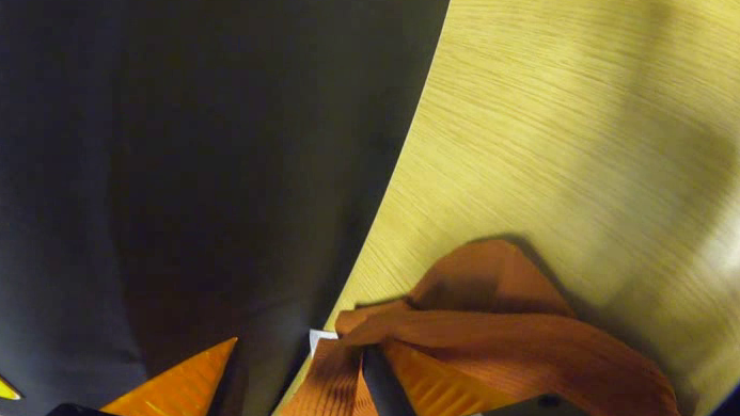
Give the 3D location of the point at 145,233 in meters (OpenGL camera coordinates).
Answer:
(-0.133, -0.019, -0.173)

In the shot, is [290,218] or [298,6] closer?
[298,6]

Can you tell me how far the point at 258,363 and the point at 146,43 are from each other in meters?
0.382

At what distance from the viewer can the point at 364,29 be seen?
20.2cm

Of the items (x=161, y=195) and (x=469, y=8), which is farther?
(x=469, y=8)

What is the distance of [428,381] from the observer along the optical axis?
0.100 m

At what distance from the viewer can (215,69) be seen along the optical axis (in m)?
0.153

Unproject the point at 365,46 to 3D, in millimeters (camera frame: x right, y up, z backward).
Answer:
(2, 124, -210)

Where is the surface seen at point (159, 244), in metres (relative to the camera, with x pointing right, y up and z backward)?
(-0.130, -0.028, -0.184)

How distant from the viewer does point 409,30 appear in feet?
0.751

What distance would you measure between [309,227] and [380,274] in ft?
0.347

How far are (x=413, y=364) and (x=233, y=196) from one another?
157 millimetres

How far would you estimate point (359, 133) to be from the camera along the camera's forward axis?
25.4 centimetres

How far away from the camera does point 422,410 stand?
0.277 ft

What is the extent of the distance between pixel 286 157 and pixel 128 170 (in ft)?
0.335

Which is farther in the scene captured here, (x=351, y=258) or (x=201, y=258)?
(x=351, y=258)

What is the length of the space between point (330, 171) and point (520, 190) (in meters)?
0.138

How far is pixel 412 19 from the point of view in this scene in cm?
22.5

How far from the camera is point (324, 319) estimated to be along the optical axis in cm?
39.3

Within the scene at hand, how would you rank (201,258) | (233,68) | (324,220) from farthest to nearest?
1. (324,220)
2. (201,258)
3. (233,68)

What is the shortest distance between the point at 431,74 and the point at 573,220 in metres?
0.181

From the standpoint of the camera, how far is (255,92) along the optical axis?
0.177 m

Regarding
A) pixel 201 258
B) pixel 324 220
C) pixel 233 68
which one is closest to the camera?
pixel 233 68
